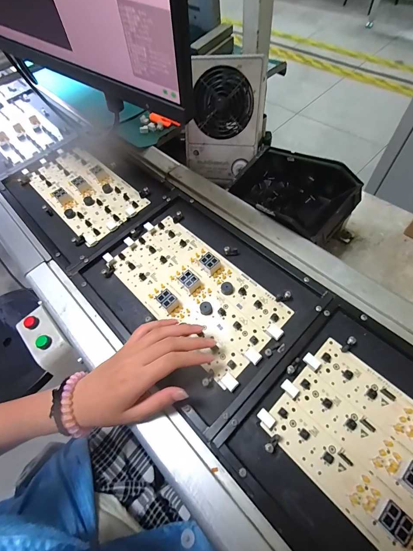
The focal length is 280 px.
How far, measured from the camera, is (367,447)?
0.283 meters

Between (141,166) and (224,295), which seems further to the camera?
(141,166)

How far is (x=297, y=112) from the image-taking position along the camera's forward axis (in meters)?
1.815

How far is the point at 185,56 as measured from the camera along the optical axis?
0.728 ft

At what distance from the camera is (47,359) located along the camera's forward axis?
36.0 centimetres

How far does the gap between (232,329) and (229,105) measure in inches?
15.47

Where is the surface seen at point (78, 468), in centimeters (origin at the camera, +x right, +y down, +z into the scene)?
(-20.0, 30.1, 44.2)

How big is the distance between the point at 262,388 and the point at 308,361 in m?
0.061

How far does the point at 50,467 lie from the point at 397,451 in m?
0.502

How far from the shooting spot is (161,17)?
0.200m

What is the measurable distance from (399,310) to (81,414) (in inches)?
15.07

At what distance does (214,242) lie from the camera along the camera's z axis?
43.4 centimetres

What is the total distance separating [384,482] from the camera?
26.8 centimetres

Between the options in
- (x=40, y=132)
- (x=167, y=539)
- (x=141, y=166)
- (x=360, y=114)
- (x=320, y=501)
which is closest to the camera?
(x=320, y=501)

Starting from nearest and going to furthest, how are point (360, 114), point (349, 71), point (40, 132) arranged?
point (40, 132), point (360, 114), point (349, 71)

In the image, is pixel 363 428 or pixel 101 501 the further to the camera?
pixel 101 501

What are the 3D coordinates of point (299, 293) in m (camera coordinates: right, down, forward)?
(0.124, 0.024, 0.369)

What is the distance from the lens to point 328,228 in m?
0.422

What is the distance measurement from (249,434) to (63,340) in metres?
0.260

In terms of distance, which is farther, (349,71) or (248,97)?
(349,71)

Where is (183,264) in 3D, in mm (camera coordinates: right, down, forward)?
(-35, -18, 416)

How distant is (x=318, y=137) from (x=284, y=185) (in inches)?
57.84

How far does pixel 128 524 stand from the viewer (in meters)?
0.398
